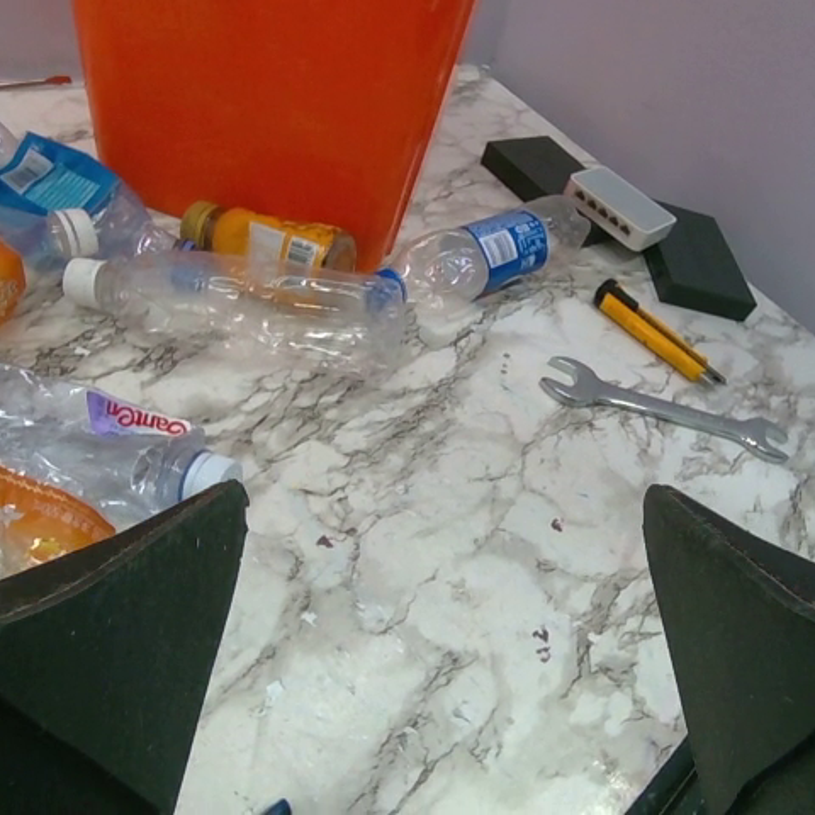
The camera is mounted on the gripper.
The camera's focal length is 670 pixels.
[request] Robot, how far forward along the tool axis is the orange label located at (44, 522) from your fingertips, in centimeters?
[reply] 7.5
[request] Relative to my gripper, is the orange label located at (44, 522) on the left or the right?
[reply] left
